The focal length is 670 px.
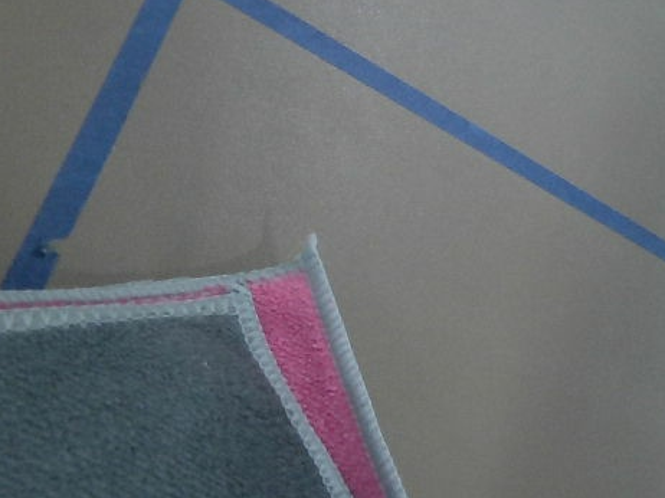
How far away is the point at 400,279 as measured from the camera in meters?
0.24

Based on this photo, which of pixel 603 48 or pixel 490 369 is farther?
pixel 603 48

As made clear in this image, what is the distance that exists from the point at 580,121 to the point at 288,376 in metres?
0.19

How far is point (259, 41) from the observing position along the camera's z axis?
0.23m

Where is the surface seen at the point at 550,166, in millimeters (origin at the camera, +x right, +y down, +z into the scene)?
(96, -37, 289)

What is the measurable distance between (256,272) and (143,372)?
0.05 meters

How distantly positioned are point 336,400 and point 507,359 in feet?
0.28

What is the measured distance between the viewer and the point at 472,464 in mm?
241

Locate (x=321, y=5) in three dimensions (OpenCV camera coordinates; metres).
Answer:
(-0.004, -0.091, 0.250)

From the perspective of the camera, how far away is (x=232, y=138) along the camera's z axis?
0.730 ft

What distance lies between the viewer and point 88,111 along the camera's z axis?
0.666ft

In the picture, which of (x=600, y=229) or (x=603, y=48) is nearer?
(x=600, y=229)

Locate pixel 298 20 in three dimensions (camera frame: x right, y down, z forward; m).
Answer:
(-0.012, -0.083, 0.244)

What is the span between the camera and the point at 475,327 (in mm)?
254

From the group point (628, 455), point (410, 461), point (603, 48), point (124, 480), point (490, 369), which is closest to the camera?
point (124, 480)

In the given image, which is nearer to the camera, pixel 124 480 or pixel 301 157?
pixel 124 480

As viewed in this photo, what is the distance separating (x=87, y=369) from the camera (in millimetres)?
186

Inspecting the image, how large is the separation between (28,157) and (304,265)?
8.6 cm

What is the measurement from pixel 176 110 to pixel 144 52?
2.0 cm

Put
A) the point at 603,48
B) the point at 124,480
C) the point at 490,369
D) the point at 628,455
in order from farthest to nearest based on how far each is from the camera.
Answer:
the point at 603,48
the point at 628,455
the point at 490,369
the point at 124,480

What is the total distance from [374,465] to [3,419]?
0.335ft

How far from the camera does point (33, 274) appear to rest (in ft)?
0.61

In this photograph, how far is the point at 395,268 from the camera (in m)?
0.24
